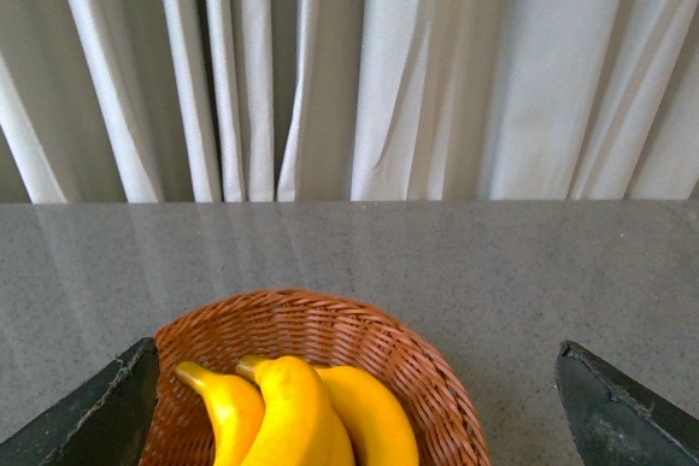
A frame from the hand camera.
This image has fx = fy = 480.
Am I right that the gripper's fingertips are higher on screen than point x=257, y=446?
Yes.

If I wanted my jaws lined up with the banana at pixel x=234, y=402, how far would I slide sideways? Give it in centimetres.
It comes to 6.1 cm left.

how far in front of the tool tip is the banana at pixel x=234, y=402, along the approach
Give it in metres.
Roughly 0.134 m ahead of the tips.

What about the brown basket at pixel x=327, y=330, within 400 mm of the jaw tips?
yes

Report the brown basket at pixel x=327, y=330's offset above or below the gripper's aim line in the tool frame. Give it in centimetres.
Go 16.7 cm down.

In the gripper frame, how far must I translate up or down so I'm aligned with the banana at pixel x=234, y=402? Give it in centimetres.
Move 16.5 cm down.

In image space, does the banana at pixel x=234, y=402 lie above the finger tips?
No.

